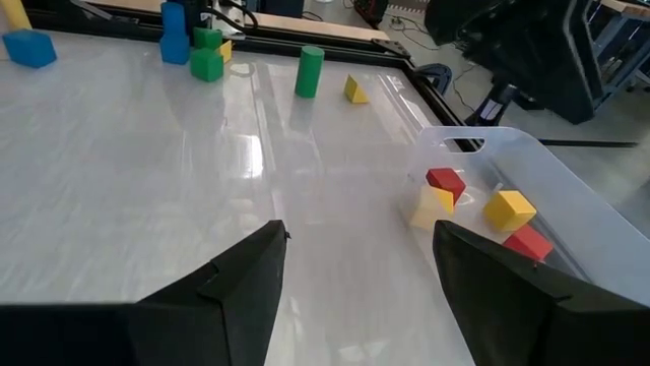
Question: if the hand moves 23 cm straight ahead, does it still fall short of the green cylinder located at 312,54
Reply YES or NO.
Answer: YES

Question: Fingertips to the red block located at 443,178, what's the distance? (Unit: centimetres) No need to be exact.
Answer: 25 cm

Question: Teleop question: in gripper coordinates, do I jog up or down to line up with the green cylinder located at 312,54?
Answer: Up

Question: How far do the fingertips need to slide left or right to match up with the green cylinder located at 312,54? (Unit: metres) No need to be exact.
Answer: Left by 0.03 m

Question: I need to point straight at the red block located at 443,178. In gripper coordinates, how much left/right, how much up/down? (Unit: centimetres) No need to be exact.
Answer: Right by 11 cm / down by 6 cm

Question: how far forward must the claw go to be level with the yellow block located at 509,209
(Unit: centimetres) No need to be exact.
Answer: 20 cm

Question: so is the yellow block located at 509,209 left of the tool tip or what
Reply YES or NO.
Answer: NO

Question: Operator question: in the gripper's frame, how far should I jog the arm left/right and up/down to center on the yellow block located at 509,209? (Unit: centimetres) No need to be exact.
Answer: Right by 17 cm / down by 9 cm

